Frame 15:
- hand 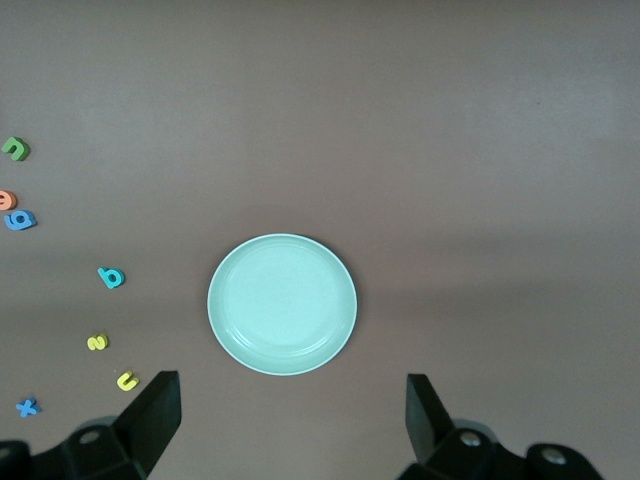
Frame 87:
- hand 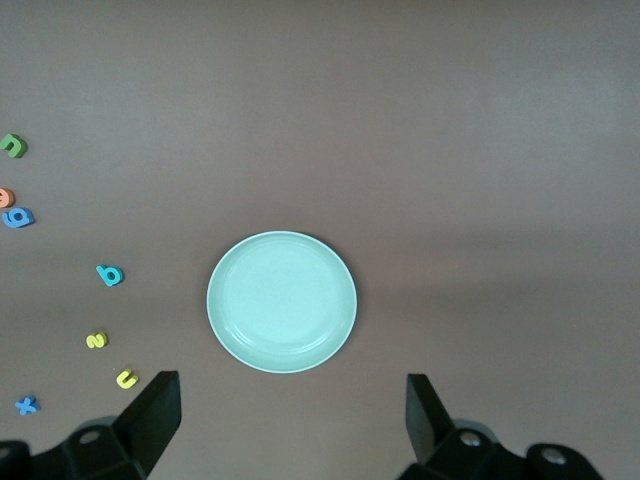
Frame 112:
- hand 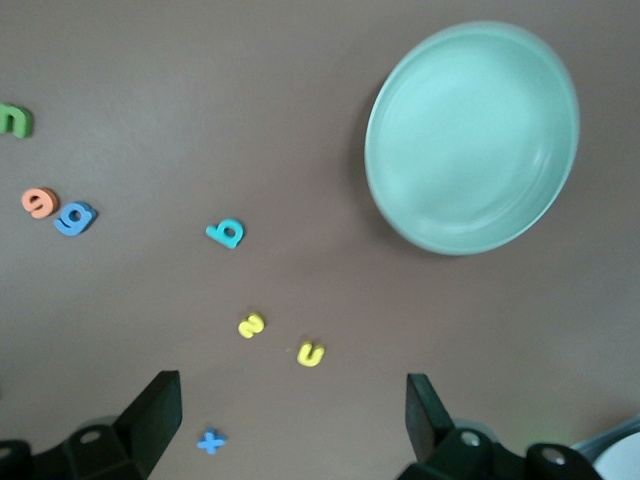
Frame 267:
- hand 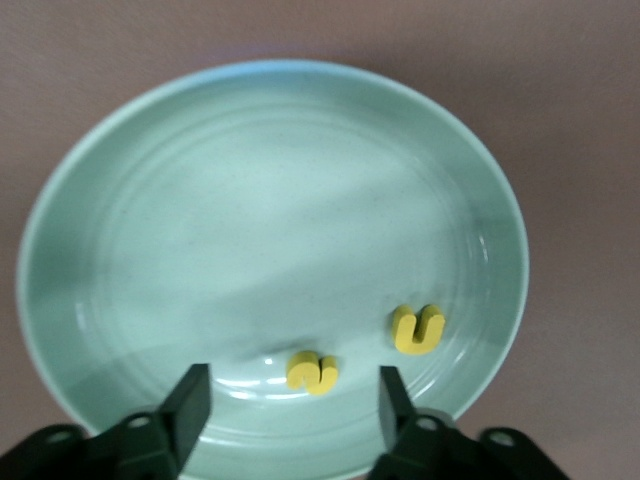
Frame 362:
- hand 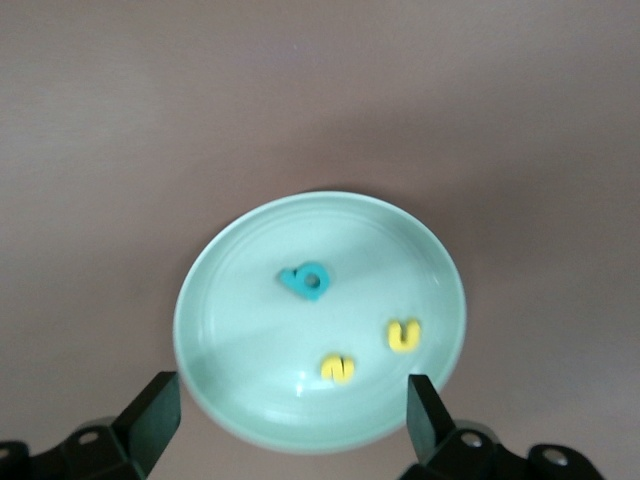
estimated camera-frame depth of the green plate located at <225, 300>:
272 mm
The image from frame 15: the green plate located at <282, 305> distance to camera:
536 mm
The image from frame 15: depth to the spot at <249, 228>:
518 mm
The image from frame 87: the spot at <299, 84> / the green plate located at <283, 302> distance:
286 mm
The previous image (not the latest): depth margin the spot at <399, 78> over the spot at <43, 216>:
21 mm
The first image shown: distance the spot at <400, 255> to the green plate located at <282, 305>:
176 mm
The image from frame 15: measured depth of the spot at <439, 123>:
492 mm
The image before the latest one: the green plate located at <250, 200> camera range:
156 mm
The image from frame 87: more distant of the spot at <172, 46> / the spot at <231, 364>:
the spot at <231, 364>
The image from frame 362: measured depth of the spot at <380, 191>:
263 mm
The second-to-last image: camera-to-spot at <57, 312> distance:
148 mm
